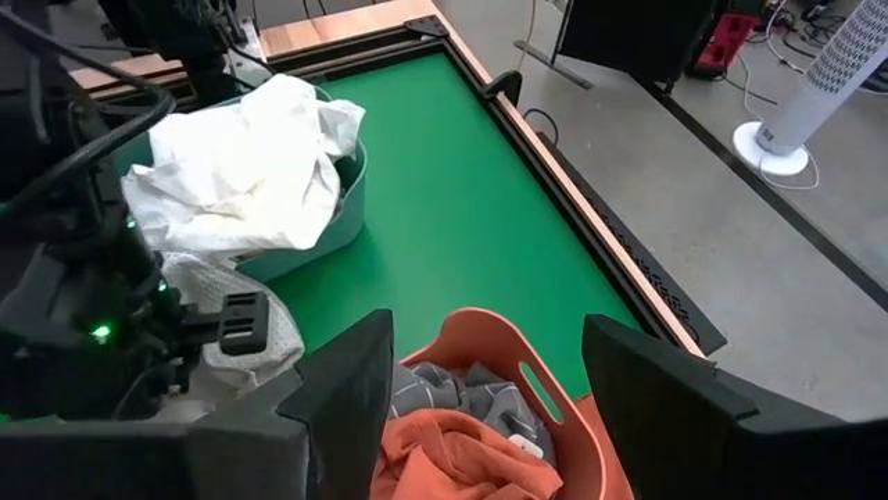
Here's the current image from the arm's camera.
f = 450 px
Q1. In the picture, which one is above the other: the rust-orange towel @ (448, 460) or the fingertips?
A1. The fingertips

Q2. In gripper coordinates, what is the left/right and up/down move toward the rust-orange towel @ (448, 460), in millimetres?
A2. 13 millimetres to the left, then 211 millimetres down

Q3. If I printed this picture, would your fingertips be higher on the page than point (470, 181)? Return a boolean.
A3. False

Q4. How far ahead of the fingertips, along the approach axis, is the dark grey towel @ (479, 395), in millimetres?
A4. 232 millimetres

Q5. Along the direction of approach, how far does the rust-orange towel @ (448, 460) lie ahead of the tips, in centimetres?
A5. 16.9 centimetres

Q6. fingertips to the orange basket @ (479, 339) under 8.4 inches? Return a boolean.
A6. False

